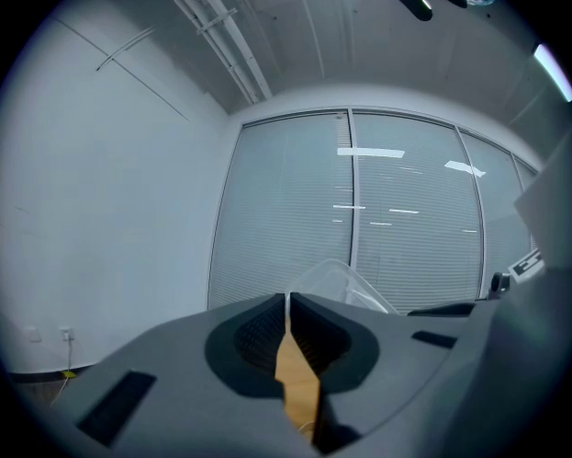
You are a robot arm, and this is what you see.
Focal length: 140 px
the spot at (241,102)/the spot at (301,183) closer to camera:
the spot at (301,183)
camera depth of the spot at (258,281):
894 millimetres
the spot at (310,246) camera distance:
851 millimetres
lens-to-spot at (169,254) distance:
799 millimetres
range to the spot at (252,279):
907 millimetres
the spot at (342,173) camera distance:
865 millimetres
